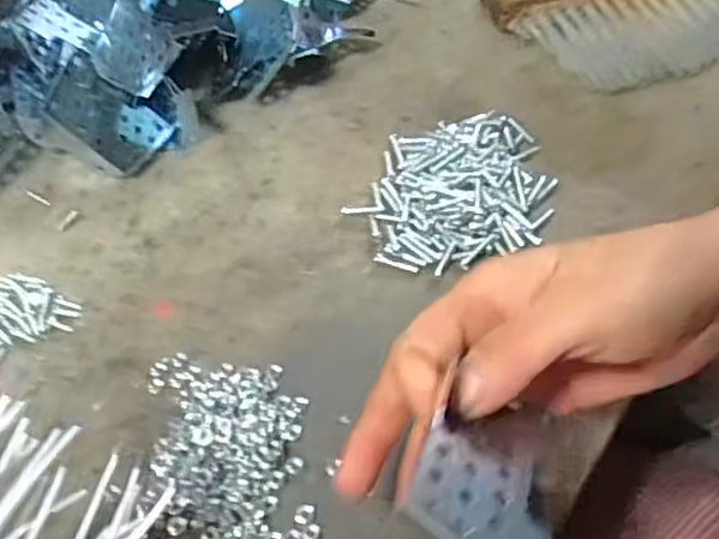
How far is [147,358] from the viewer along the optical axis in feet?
1.18

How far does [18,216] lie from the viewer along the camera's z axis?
414mm

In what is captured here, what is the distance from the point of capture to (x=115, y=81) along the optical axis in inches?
16.90

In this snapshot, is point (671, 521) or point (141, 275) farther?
point (671, 521)

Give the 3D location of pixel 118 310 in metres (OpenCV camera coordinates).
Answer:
(-0.121, 0.020, 0.374)

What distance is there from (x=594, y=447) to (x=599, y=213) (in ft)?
0.44

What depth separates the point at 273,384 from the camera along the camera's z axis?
1.132ft

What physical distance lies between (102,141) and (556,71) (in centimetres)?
28.8

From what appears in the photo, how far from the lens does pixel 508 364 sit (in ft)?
0.83

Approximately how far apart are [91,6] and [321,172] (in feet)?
0.60

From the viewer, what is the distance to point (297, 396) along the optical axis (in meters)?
0.34

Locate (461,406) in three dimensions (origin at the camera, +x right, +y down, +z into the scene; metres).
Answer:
(0.033, 0.044, 0.254)

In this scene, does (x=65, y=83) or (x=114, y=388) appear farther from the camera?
(x=65, y=83)

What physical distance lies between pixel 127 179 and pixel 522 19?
27.9 cm

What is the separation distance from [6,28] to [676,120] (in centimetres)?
40.8

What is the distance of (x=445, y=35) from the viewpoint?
51.5 centimetres

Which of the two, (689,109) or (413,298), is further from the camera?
(689,109)

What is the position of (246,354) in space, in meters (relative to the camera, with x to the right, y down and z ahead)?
(-0.054, 0.040, 0.358)

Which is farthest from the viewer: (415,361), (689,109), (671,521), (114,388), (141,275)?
(671,521)

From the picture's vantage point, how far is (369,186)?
1.372ft

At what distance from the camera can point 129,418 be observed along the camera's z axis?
340mm

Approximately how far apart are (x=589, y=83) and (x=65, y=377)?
1.145 ft

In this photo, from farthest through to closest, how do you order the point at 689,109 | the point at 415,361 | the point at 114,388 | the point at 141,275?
the point at 689,109 → the point at 141,275 → the point at 114,388 → the point at 415,361
